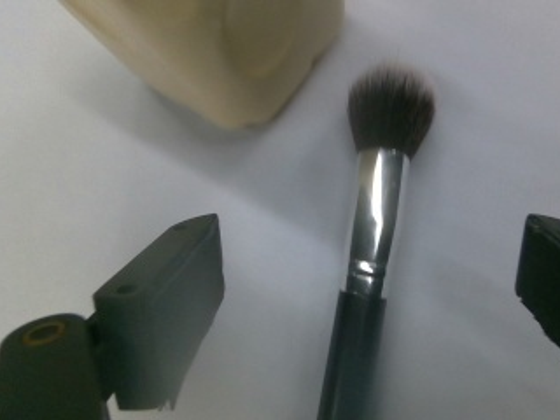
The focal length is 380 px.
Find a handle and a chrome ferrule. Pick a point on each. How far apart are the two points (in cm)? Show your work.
Handle: pixel (359, 314), depth ~ 12.4 cm
Chrome ferrule: pixel (382, 161), depth ~ 13.3 cm
Difference in the image plane ~ 5.2 cm
Depth difference = 13.3 - 12.4 = 0.9 cm
Total distance = sqrt(difference in the image plane**2 + depth difference**2) = sqrt(5.2**2 + 0.9**2) = 5.3 cm
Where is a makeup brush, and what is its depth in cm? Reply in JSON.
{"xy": [391, 98], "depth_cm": 13.2}
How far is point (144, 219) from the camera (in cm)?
15.9
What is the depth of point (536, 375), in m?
0.129
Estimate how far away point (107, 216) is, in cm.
16.1
